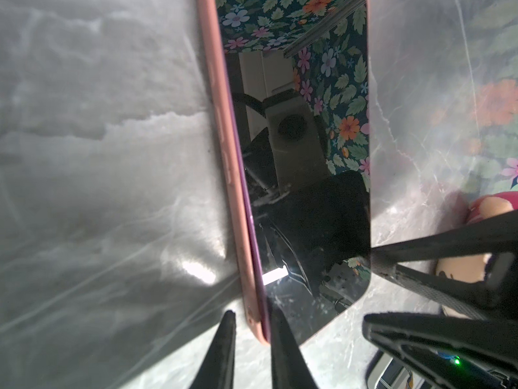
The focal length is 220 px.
From the camera's view, a person staring at the plush doll at pixel (486, 204) hears 'look at the phone at pixel (307, 242)'. Which way do they turn, left or right? -> left
After rotating the image a quarter turn to the left, would the phone at pixel (307, 242) sit below or above the plush doll at pixel (486, 204)? -> below
